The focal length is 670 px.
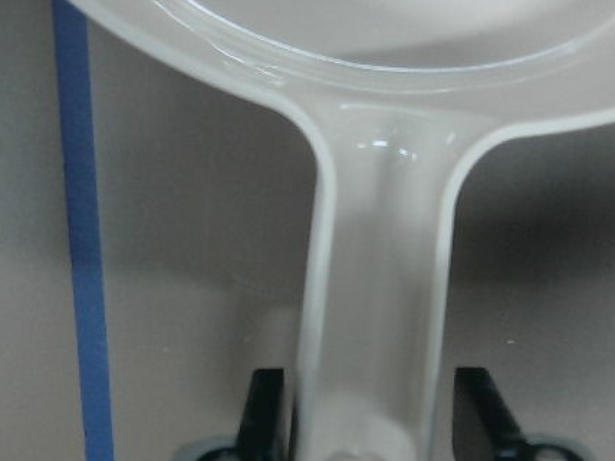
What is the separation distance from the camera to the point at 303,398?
6.05 inches

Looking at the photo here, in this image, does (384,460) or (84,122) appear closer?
(384,460)

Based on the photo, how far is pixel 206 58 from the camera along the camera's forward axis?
0.160 metres

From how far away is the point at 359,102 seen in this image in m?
0.155

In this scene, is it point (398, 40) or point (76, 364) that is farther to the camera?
point (76, 364)

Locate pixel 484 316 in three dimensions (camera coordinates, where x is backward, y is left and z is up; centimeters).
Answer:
(-22.2, -5.9, -2.9)

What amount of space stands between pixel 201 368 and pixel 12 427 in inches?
2.67

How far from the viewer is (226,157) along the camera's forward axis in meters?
0.208

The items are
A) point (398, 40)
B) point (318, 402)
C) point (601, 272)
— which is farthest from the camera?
point (601, 272)

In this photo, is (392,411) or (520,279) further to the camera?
(520,279)

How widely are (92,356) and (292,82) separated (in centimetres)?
11.5

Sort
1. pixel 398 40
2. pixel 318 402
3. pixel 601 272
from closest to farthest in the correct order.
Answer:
pixel 318 402, pixel 398 40, pixel 601 272

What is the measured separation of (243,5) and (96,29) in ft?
0.146

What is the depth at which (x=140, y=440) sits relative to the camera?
23.1 cm

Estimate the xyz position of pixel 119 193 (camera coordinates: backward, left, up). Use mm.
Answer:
(-211, 58, 12)

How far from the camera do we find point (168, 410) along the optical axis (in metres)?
0.228

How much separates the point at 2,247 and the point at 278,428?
0.129m

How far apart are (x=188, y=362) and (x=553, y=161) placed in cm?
13.5

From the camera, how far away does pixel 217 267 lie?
0.710ft

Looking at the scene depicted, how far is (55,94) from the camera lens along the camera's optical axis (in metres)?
0.203

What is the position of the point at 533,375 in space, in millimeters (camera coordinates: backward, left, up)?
(-227, -77, -50)

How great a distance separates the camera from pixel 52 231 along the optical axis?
0.699 feet

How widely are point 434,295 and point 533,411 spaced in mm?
101
